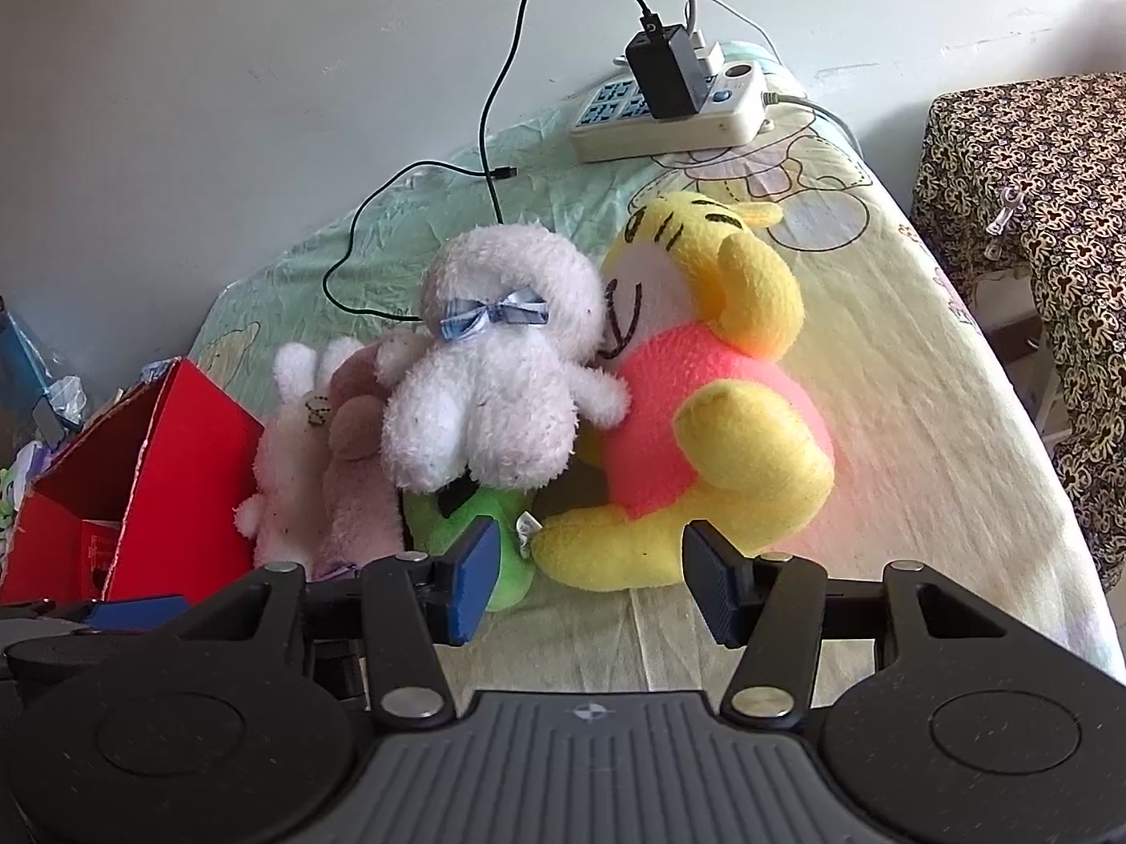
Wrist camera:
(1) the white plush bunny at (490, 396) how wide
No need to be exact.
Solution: 89mm
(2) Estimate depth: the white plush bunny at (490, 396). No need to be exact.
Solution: Somewhere near 200mm.
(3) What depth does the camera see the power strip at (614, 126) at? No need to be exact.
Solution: 453mm.
